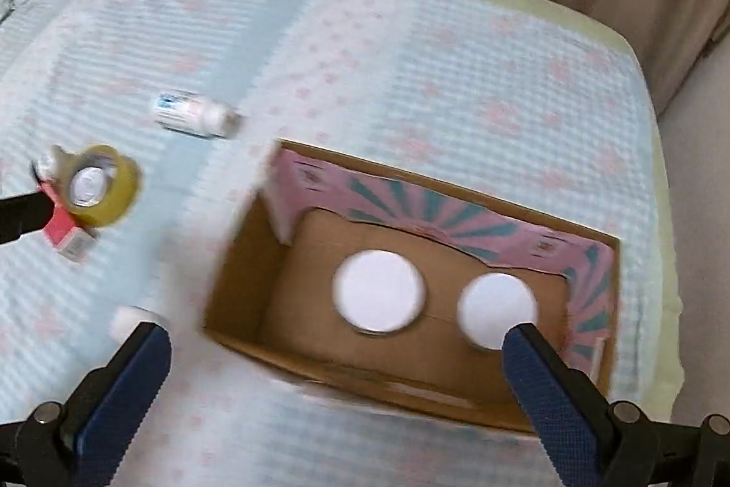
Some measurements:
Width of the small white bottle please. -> about 1.9 inches
